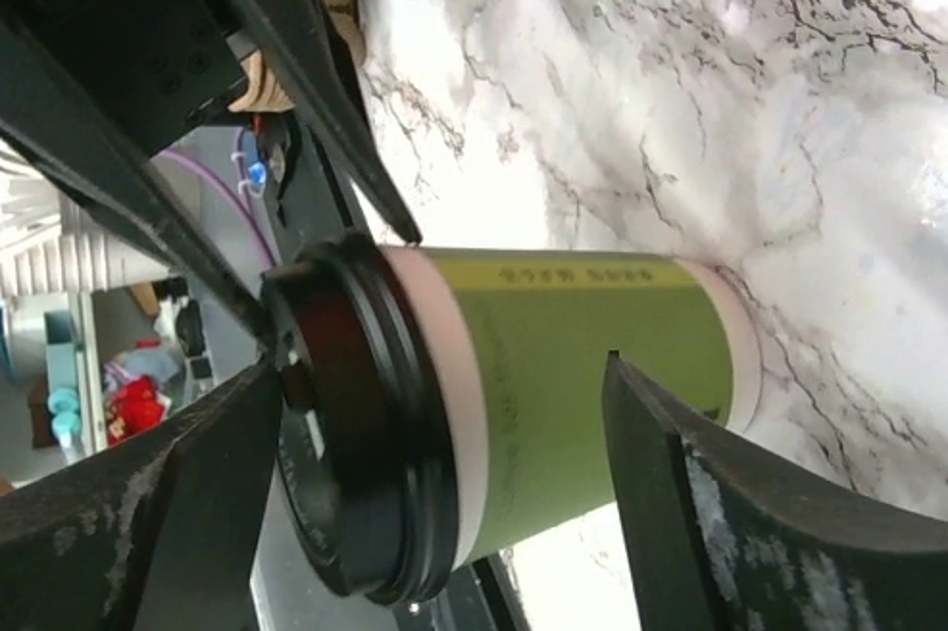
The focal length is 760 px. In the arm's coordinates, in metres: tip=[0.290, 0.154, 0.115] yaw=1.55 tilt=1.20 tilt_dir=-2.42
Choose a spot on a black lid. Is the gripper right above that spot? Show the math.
Black lid: at (364, 453)
Spot straight below the gripper: (791, 332)
Error right in the image ≈ -0.010 m
Error up in the image ≈ -0.014 m
Image right, in the arm's axes = (cos(yaw), sin(yaw)) = (cos(1.55), sin(1.55)) = (0.021, 1.000)
Image up, in the arm's axes = (-sin(yaw), cos(yaw)) = (-1.000, 0.021)
Move = error right · image right + error up · image up = -0.010 · (0.021, 1.000) + (-0.014) · (-1.000, 0.021) = (0.014, -0.010) m
Target = tip + move = (0.290, 0.154) + (0.014, -0.010) = (0.304, 0.144) m
Length of the move = √(0.014² + (-0.010)²) = 0.017 m
Lined up (within 0.02 m)? 0.017 < 0.02, so yes
